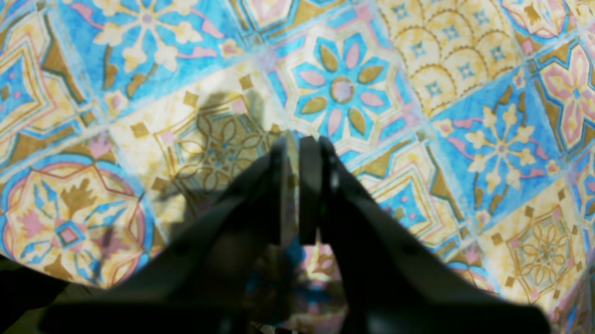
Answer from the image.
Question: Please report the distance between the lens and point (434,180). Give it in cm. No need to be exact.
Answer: Roughly 18 centimeters

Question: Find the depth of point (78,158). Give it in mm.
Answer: Roughly 143 millimeters

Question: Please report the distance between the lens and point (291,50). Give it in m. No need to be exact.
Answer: Roughly 0.16 meters

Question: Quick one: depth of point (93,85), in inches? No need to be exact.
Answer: Roughly 6 inches

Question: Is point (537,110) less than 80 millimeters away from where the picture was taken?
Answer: No

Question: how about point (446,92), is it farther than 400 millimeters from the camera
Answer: No

